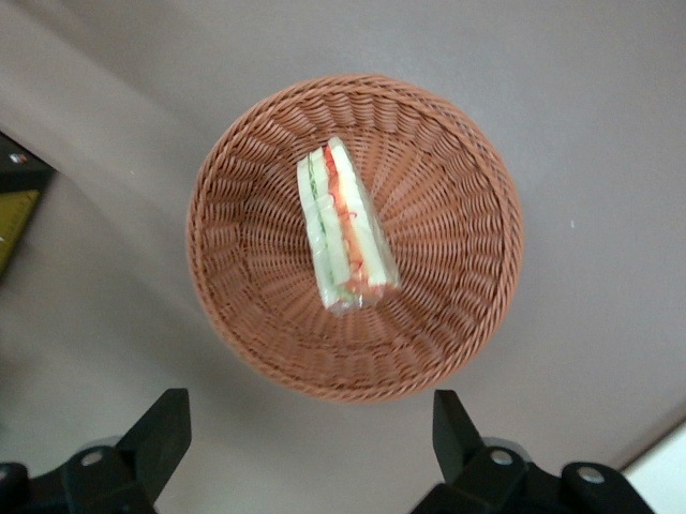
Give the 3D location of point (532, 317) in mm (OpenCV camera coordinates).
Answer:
(190, 56, 422)

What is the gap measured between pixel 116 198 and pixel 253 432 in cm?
29.8

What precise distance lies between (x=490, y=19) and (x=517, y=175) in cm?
13.6

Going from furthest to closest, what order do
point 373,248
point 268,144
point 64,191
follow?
1. point 64,191
2. point 268,144
3. point 373,248

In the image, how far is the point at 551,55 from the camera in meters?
0.359

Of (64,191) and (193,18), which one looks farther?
(64,191)

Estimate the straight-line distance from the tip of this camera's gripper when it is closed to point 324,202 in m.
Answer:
0.195

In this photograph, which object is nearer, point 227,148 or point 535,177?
point 227,148

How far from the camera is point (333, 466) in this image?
0.487 m

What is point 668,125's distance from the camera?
0.366m

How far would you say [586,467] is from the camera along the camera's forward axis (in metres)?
0.098

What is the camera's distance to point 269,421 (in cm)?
47.7

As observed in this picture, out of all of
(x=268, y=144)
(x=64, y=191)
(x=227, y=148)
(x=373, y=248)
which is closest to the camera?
(x=373, y=248)

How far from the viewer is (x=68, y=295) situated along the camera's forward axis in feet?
1.491

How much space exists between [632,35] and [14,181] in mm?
557

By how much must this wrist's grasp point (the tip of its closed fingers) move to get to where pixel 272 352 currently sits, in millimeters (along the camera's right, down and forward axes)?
(-60, 36, 245)

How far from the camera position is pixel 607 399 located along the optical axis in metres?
0.440

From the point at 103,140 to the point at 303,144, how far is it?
202mm

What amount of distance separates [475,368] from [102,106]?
45.9 centimetres

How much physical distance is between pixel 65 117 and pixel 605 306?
0.565 meters

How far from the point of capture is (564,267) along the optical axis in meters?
0.406

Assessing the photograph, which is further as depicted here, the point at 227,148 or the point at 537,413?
the point at 537,413

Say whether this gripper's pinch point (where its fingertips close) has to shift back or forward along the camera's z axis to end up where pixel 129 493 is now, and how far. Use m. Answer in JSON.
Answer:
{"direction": "back", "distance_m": 0.078}

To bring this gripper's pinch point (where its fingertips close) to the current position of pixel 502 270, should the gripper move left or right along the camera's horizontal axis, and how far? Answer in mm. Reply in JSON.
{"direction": "right", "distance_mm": 145}

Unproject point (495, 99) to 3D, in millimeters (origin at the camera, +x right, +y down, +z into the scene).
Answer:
(134, -147, 371)

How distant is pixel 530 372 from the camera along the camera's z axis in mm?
438

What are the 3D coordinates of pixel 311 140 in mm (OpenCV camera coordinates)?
(-32, -112, 382)
